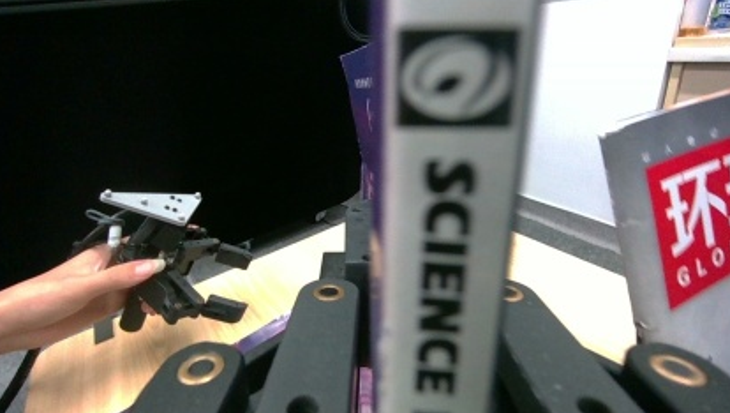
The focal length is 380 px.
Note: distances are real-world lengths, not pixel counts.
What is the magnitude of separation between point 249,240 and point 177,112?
582 millimetres

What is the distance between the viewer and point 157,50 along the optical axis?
1139 millimetres

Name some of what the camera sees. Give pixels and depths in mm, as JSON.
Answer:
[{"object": "red label", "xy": [679, 214], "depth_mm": 127}]

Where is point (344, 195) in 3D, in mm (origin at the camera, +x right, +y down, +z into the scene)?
(-95, -53, 1782)

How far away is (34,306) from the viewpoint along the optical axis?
0.326m

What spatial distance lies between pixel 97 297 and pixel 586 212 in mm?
1652

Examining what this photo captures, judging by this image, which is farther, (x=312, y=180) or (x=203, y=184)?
(x=312, y=180)

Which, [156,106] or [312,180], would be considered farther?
[312,180]

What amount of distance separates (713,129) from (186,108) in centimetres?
135.8

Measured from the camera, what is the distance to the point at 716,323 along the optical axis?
13.6cm

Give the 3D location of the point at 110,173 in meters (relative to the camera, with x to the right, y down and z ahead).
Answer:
(-0.804, -0.103, 1.190)

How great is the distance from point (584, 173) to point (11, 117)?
73.62 inches

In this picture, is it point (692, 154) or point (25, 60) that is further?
point (25, 60)

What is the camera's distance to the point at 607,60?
4.242 feet

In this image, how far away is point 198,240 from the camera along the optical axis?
17.18 inches

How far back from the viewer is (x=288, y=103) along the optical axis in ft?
4.775

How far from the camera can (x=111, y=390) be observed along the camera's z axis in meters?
0.380

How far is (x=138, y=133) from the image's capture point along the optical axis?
1194 mm
